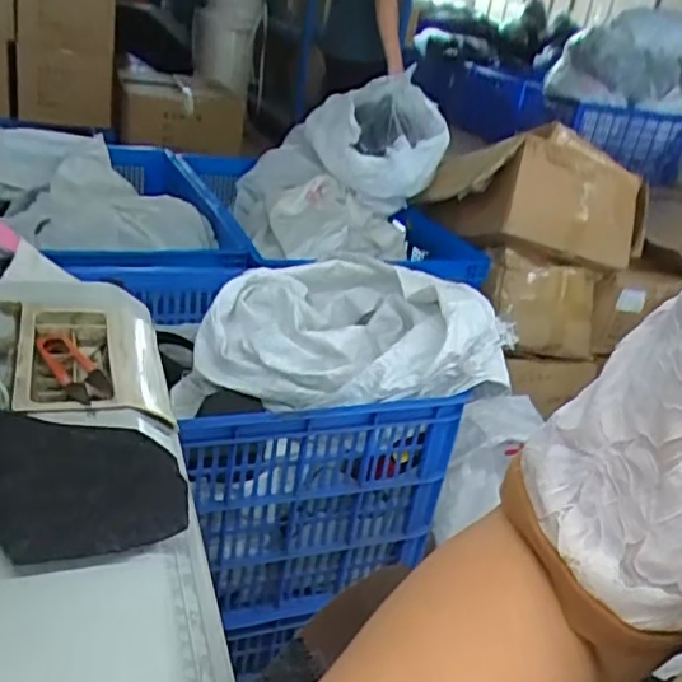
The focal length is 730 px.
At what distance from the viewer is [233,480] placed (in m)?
0.771

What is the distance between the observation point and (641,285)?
182.1 cm

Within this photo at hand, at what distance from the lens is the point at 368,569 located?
91.0 cm

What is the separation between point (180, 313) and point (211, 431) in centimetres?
35.2

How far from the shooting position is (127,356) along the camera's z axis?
0.523 metres

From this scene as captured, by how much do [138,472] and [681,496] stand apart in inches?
10.57

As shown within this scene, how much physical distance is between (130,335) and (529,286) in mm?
1254

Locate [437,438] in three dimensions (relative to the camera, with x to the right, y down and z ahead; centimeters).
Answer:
(11.2, 11.3, 84.7)

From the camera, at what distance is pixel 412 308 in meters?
0.893

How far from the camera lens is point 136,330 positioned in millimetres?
561

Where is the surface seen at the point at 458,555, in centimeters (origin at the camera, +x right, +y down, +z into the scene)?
(5.1, 9.3, 31.5)

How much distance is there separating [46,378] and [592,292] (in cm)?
142.7

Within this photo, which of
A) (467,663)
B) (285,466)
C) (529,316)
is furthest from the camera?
(529,316)

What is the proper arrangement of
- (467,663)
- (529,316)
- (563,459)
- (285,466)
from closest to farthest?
(467,663) → (563,459) → (285,466) → (529,316)

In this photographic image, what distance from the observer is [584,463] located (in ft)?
0.934

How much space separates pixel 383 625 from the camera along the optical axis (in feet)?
0.934

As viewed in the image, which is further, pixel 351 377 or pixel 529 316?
pixel 529 316

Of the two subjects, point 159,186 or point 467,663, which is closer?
point 467,663

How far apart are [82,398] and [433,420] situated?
1.503 ft

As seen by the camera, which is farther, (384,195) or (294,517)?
(384,195)

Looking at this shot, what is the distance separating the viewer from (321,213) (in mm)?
1643

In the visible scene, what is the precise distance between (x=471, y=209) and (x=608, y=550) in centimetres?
139.8

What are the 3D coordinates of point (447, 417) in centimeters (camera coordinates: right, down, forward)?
(12.3, 8.9, 84.1)
